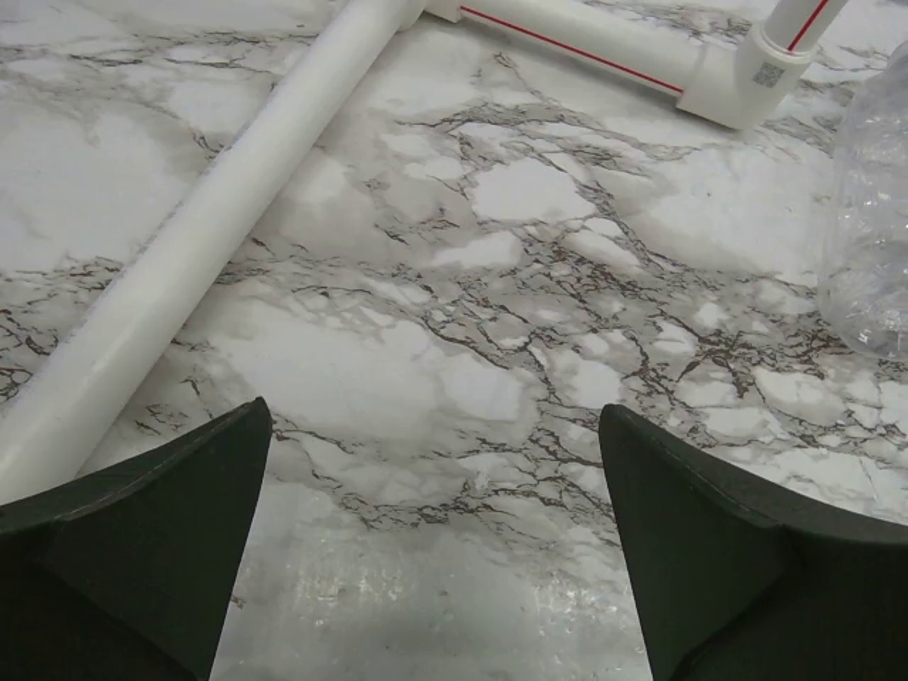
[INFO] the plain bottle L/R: right
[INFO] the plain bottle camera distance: 25.7 cm
